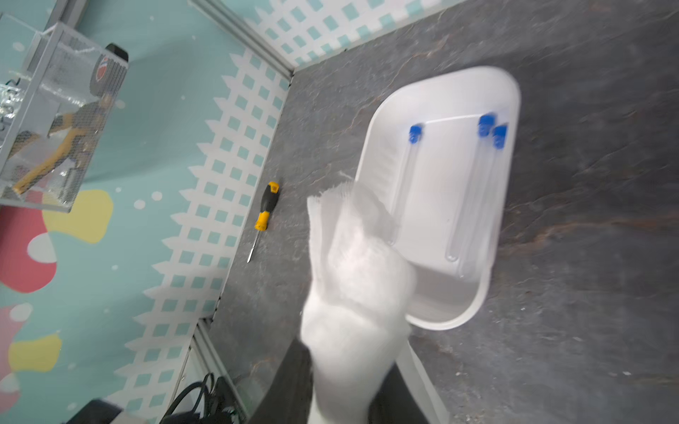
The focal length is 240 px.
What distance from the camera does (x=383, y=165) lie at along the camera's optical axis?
13.07 inches

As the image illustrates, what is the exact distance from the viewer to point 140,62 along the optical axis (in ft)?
1.69

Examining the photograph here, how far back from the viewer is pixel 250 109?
2.271 ft

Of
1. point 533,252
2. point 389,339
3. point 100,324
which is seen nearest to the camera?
point 389,339

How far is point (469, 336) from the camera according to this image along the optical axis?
0.793ft

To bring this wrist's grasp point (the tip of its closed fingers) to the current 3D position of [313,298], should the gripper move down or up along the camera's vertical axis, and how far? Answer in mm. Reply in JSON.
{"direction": "up", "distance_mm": 21}

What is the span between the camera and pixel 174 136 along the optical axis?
0.57 metres

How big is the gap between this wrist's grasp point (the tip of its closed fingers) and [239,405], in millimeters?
506

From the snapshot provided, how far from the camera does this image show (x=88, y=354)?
52.1 cm

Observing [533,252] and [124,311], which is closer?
[533,252]

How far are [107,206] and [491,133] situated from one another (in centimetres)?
71.4

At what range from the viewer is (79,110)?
369mm

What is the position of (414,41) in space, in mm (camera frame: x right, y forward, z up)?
(137, 401, 258)

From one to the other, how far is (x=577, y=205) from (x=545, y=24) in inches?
8.02

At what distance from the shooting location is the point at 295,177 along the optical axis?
1.761ft

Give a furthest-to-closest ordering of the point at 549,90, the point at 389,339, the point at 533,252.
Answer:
the point at 549,90, the point at 533,252, the point at 389,339

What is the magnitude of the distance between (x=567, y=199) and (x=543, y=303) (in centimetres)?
9.2

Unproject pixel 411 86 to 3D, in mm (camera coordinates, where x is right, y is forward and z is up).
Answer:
(97, 296, 138)

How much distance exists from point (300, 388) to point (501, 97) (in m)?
0.31

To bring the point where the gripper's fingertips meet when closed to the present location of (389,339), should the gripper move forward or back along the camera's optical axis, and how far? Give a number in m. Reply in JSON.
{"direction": "back", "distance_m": 0.024}

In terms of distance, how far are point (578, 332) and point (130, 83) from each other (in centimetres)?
78.8

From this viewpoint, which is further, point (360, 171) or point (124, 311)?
point (124, 311)

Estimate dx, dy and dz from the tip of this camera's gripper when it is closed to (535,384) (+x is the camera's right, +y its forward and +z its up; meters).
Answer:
(0.172, 0.107, -0.092)

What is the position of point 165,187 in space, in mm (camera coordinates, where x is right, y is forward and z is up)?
(-408, 576, 42)

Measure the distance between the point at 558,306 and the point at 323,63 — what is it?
0.60 m

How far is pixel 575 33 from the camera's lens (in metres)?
0.25
